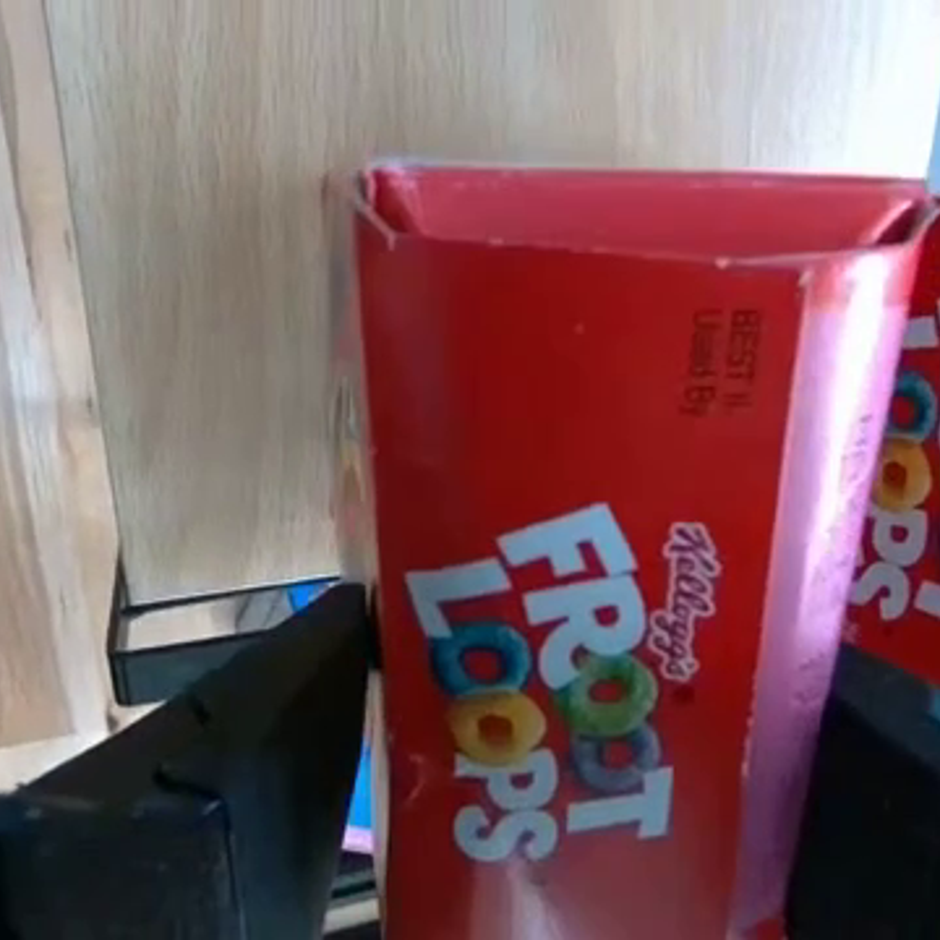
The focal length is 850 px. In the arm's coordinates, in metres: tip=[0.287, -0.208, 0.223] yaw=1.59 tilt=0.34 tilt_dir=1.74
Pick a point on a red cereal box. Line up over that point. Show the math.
Red cereal box: pixel (625, 523)
Where the gripper would land: (541, 613)
Offset right in the image ≈ -0.010 m (as if seen from straight overhead; perspective puts the point's pixel right of the landing spot)
Offset up in the image ≈ 0.027 m
Image right, in the arm's axes = (cos(yaw), sin(yaw)) = (cos(1.59), sin(1.59)) = (-0.019, 1.000)
Image up, in the arm's axes = (-sin(yaw), cos(yaw)) = (-1.000, -0.019)
Move = offset right × image right + offset up × image up = -0.010 × (-0.019, 1.000) + 0.027 × (-1.000, -0.019) = (-0.027, -0.011) m
New position = tip + move = (0.287, -0.208) + (-0.027, -0.011) = (0.260, -0.219) m
Length of the move = √((-0.027)² + (-0.011)²) = 0.029 m
Already lined up (within 0.02 m)? 0.029 ≥ 0.02, so no
